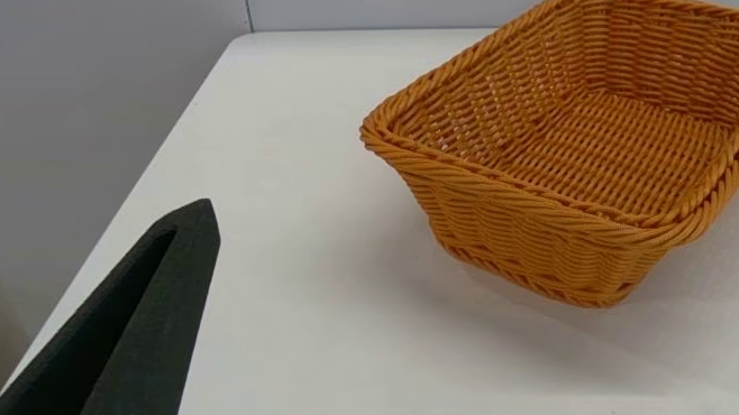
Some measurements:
The real-world distance between the point at x=522, y=259 and the orange-tan basket near x=593, y=134 is approximately eighteen centimetres.
In camera coordinates, the orange-tan basket near x=593, y=134 has a depth of fifty-four centimetres.
The point at x=522, y=259 has a depth from the camera of forty centimetres.
Between the point at x=558, y=212 and the point at x=363, y=95, the greater distance from the camera belongs to the point at x=363, y=95.
From where the picture was taken, the point at x=565, y=76 is about fifty-seven centimetres away.
